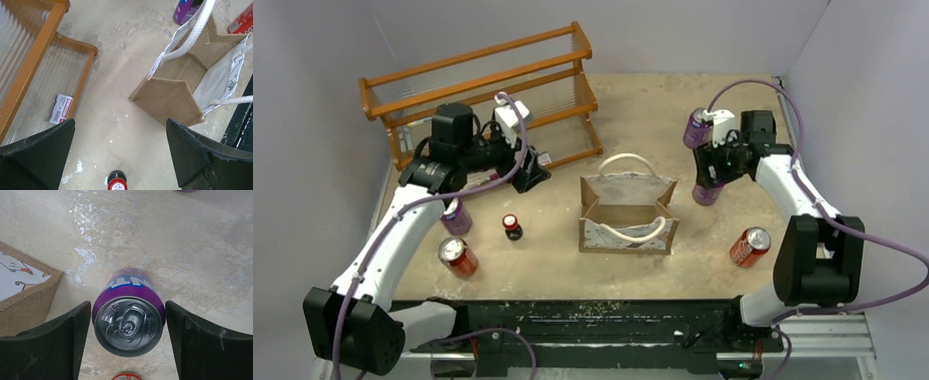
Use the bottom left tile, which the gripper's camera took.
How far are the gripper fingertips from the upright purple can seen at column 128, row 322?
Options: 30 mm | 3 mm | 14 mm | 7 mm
30 mm
